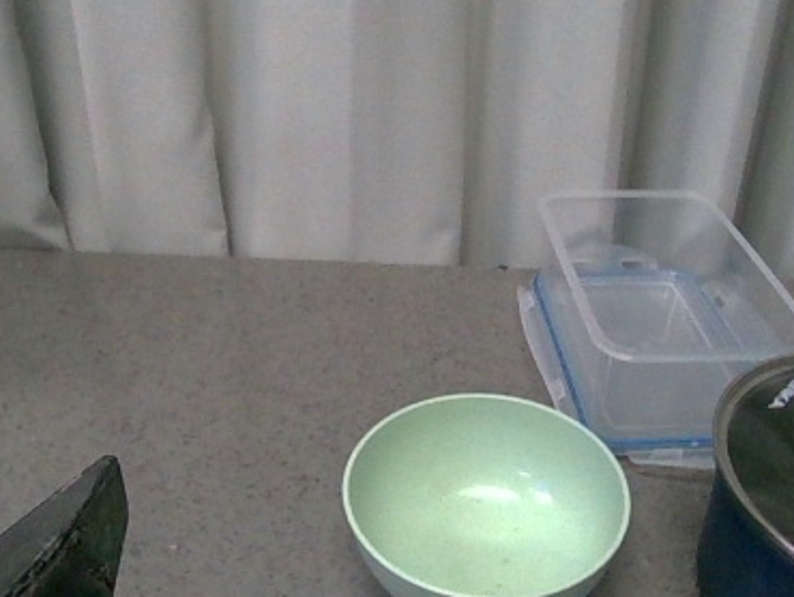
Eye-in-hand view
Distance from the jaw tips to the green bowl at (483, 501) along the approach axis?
About 26.3 cm.
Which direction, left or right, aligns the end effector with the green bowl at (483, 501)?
Going by the photo, right.
